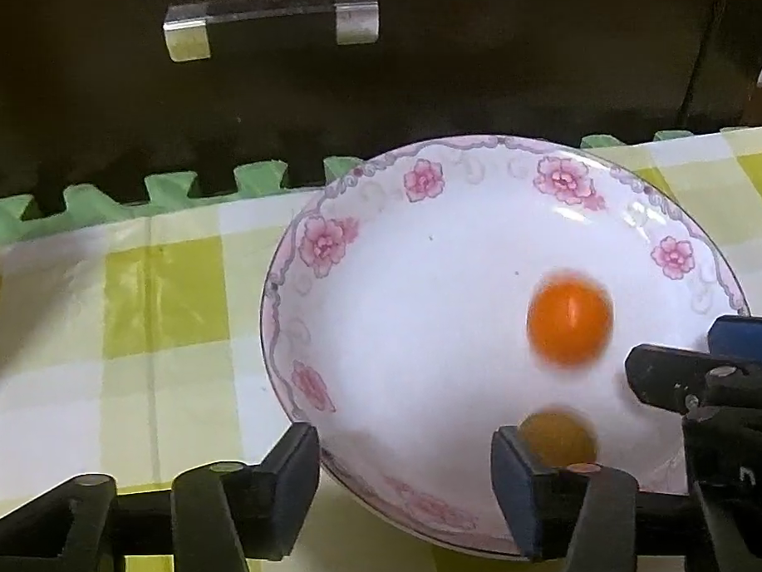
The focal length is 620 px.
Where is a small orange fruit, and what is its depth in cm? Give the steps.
Position in the image: (569, 322)
Edge pixels: (569, 276), (569, 367)
Size in pixels = 367 − 276 = 91 px
Actual size ≈ 3.6 cm
Distance = focal length × actual size ÷ size in pixels = 620 × 3.6 ÷ 91 = 24.5 cm
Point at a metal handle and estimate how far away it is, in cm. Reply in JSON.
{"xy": [292, 17], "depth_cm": 23.3}
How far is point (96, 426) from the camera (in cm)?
21.1
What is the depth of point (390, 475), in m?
0.191
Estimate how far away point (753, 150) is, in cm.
32.0
